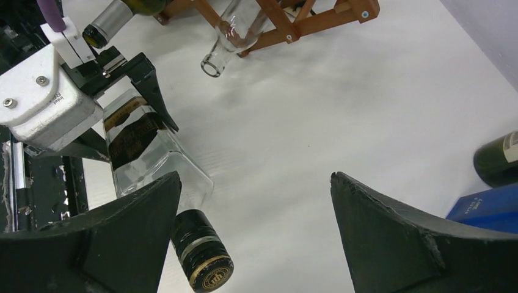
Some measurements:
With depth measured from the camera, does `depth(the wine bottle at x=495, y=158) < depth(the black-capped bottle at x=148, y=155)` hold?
No
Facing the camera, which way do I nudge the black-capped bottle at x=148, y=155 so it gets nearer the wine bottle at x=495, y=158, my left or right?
Left
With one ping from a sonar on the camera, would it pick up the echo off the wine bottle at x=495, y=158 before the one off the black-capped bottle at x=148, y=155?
No
